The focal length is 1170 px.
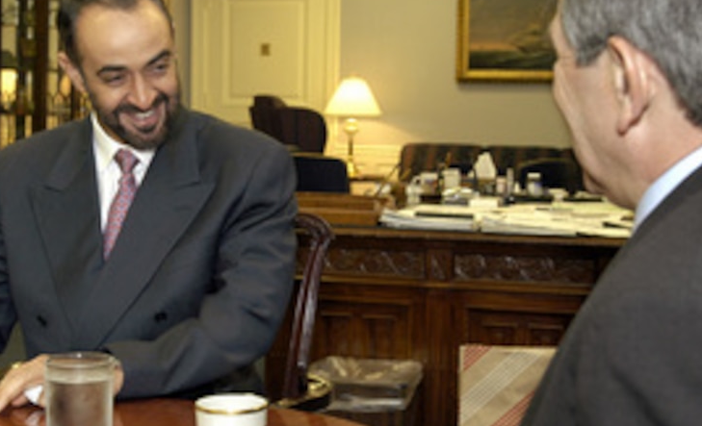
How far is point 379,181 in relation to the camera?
8468 millimetres

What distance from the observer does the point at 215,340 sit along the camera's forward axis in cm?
202

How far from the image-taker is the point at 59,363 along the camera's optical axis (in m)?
1.36

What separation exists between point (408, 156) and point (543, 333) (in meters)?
5.78

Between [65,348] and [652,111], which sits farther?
[65,348]

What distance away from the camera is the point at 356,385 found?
13.1 feet

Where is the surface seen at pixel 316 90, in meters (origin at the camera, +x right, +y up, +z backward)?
(-0.31, 1.08, -10.37)

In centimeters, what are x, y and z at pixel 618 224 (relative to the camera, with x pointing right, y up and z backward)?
(95, -4, -417)

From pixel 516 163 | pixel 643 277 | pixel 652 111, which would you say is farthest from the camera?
pixel 516 163

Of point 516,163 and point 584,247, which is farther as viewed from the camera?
point 516,163

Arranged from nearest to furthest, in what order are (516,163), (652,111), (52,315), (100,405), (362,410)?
(652,111), (100,405), (52,315), (362,410), (516,163)

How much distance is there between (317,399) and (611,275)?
4.49ft

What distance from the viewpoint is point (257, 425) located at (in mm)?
1306

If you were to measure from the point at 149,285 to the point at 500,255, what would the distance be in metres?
2.12

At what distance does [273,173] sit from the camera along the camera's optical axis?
7.47 feet

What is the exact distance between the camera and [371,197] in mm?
4337

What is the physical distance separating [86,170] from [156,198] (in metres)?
0.17

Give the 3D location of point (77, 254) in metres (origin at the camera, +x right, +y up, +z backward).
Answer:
(-0.51, -0.08, -2.17)

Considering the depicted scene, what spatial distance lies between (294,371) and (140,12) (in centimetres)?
75

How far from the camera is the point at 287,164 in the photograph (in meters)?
2.33

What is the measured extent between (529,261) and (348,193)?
0.99 meters

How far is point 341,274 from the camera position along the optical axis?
13.8ft
